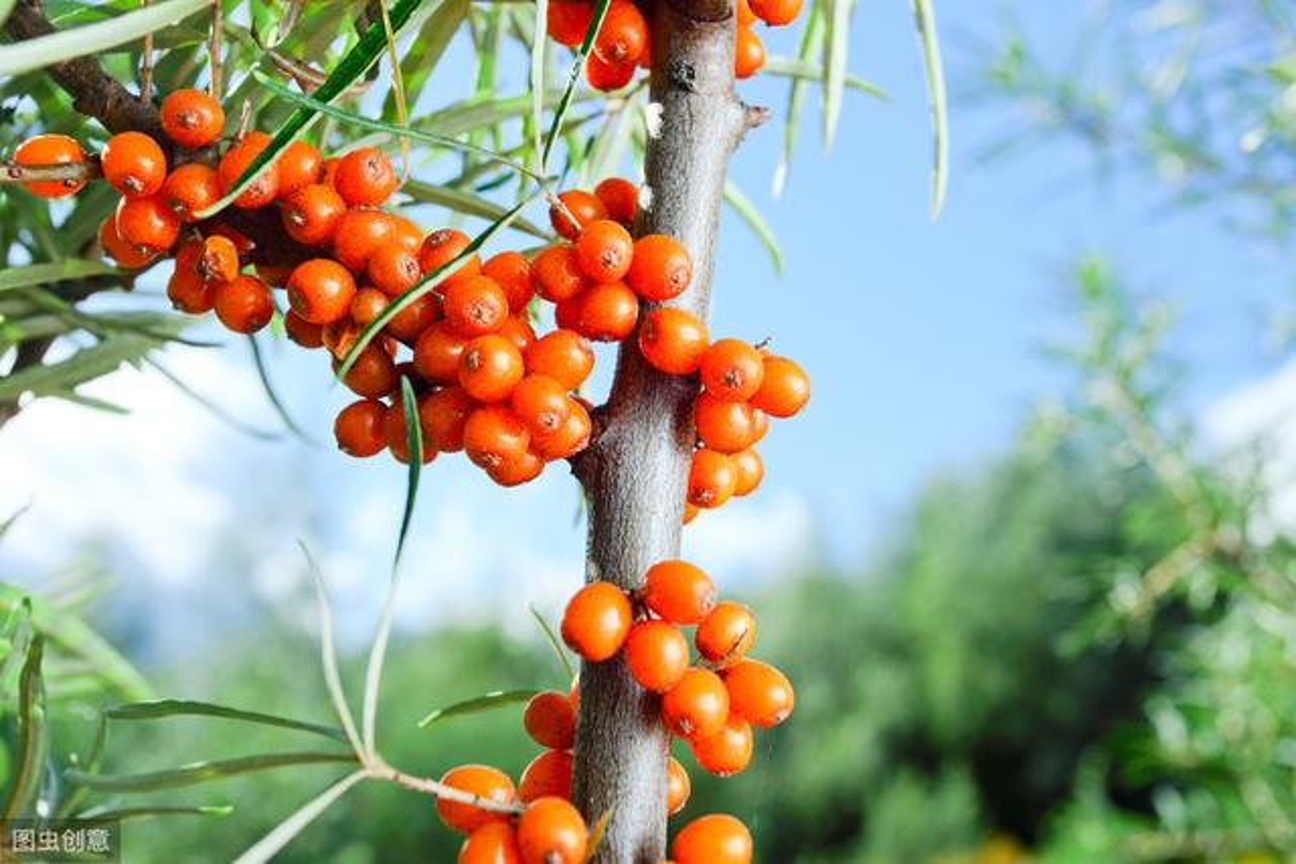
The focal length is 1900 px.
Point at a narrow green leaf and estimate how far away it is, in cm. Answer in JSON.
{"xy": [205, 771], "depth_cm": 20.6}
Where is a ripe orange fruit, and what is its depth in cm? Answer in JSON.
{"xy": [596, 622], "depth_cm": 19.9}
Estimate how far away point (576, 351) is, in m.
0.21
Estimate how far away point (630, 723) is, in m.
0.21
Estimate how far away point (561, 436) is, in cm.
20.7
